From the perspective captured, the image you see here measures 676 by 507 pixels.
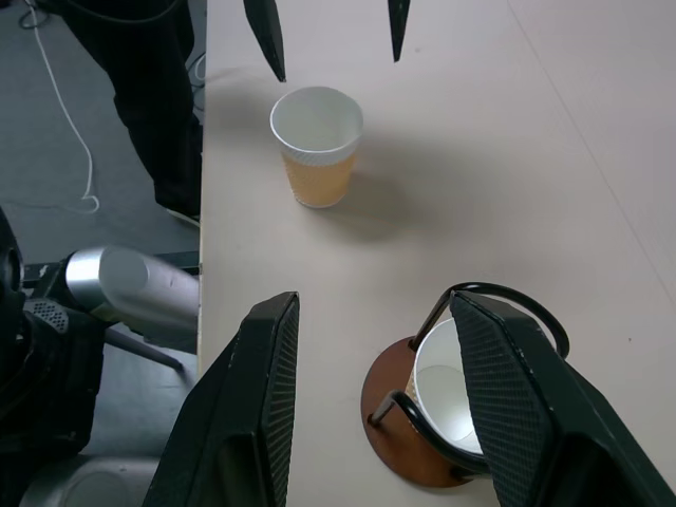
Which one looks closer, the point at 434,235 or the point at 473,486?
the point at 473,486

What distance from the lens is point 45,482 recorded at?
1.188ft

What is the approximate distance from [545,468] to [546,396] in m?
0.011

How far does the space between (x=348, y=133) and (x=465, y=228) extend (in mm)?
134

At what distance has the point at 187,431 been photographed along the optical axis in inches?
2.47

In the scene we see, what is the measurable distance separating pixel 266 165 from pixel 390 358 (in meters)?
0.215

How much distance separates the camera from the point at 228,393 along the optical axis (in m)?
0.066

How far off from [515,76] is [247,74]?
0.303 meters

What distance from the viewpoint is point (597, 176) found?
0.405 m

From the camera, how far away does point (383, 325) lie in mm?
331

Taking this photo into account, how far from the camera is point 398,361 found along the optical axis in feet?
1.024

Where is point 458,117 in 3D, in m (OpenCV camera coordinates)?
(0.132, -0.143, 0.436)

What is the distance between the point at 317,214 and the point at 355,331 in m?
0.113

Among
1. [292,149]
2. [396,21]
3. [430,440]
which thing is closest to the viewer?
[430,440]

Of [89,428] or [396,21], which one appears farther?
[89,428]

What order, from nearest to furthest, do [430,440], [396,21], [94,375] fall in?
[430,440]
[396,21]
[94,375]

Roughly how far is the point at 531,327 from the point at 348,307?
0.263 metres

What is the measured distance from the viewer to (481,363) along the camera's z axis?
0.087 meters

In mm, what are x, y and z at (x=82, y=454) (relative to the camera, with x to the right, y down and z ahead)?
(-241, 194, 399)

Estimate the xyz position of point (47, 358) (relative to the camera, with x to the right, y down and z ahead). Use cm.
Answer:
(-24.2, 8.9, 35.0)

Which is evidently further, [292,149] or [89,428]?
[89,428]

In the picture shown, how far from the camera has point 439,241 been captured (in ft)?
1.200

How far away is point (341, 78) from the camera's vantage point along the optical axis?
0.454 metres
